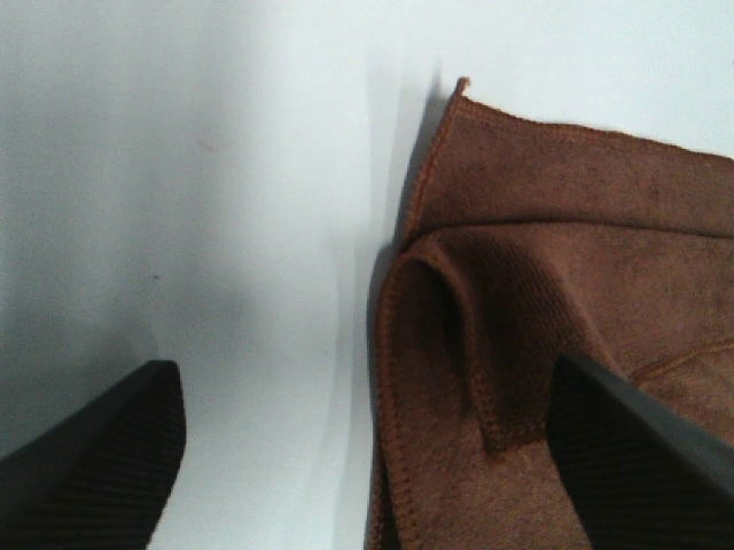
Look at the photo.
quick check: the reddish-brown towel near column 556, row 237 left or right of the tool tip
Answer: right
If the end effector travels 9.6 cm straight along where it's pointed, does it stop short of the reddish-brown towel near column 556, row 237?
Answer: No.
